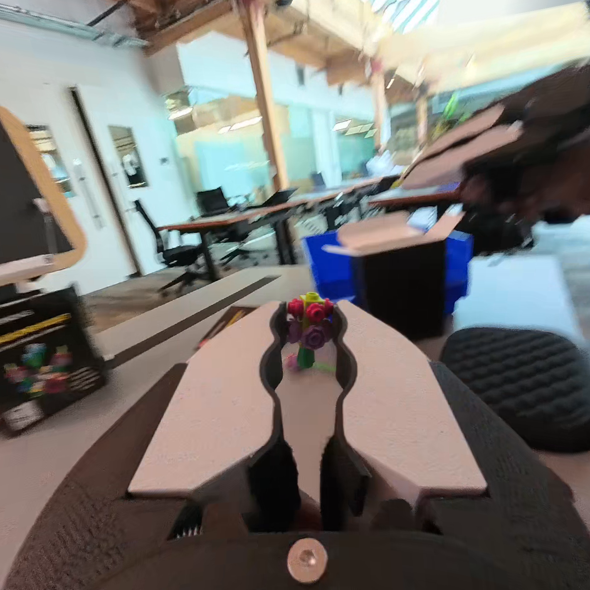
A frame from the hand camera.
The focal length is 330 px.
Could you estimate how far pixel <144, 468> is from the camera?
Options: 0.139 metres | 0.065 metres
0.065 metres
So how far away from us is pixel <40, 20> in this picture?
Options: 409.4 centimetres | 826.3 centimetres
409.4 centimetres
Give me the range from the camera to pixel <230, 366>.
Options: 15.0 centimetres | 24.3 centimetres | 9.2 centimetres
9.2 centimetres
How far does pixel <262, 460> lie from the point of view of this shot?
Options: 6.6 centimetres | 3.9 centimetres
6.6 centimetres
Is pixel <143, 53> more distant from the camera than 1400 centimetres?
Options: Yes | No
No
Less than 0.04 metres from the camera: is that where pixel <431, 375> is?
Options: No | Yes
No
